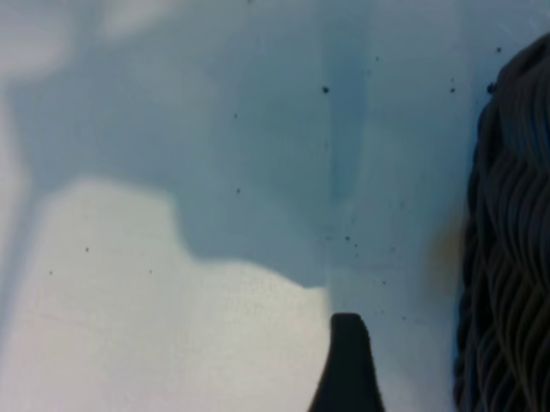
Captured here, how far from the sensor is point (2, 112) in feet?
0.416

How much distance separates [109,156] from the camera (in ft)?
0.425

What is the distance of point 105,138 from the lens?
0.128 metres

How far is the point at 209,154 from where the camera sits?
0.422 feet

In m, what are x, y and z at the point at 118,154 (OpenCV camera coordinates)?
(-0.047, -0.012, 0.129)

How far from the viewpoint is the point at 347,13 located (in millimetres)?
119

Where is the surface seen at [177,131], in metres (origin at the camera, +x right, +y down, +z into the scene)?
(-0.029, -0.018, 0.127)

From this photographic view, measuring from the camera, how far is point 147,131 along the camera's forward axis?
5.02 inches

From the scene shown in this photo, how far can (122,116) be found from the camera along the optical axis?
12.7 centimetres

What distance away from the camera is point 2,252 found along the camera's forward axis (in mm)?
138

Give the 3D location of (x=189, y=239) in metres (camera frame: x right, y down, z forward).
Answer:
(-0.028, 0.014, 0.135)

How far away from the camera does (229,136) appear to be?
127mm
